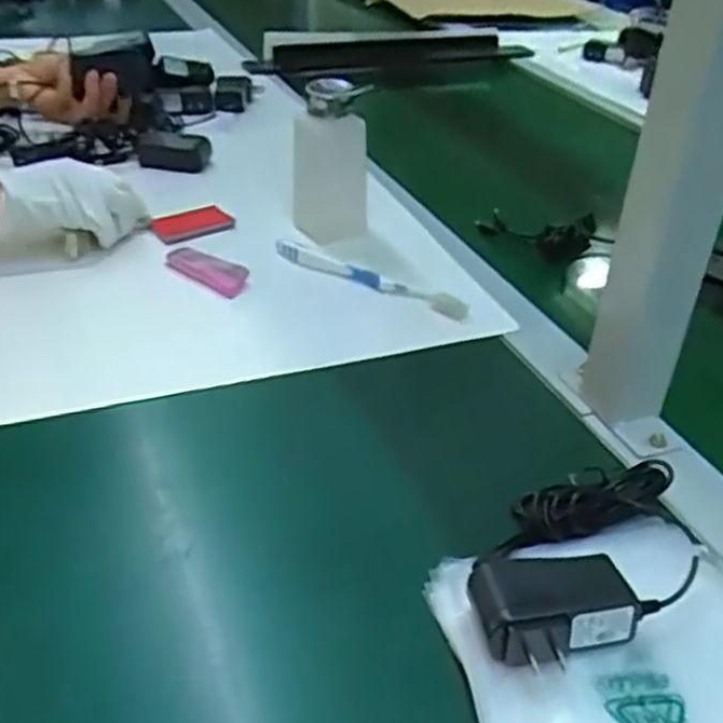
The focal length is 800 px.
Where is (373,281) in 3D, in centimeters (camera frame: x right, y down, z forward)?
(1.0, -6.6, 66.1)

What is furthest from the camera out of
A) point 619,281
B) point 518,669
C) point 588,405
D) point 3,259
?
point 3,259

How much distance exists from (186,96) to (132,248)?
385mm

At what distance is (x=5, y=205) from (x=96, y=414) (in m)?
0.237

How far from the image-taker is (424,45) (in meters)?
1.319

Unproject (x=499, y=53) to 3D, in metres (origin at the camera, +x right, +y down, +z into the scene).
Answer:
(0.235, -0.525, 1.385)

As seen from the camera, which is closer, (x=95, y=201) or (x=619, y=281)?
(x=619, y=281)

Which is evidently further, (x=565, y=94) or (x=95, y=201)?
(x=565, y=94)

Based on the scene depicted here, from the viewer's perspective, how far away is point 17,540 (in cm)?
51.7

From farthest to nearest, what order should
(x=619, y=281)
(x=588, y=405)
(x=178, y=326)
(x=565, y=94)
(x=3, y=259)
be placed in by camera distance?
(x=565, y=94)
(x=178, y=326)
(x=3, y=259)
(x=588, y=405)
(x=619, y=281)

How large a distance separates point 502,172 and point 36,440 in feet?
4.025

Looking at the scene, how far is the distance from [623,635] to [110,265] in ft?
1.637

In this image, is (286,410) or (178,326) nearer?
(286,410)

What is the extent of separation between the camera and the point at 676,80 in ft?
1.386

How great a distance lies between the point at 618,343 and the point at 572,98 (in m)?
1.040

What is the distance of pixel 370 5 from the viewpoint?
1.788 m

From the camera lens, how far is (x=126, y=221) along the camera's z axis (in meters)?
0.706

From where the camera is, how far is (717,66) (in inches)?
16.21

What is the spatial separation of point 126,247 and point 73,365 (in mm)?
142

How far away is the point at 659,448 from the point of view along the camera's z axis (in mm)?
508

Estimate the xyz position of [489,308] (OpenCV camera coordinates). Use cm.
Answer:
(10.1, -4.2, 63.1)

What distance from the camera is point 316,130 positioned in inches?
27.52

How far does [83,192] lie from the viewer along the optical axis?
0.668m
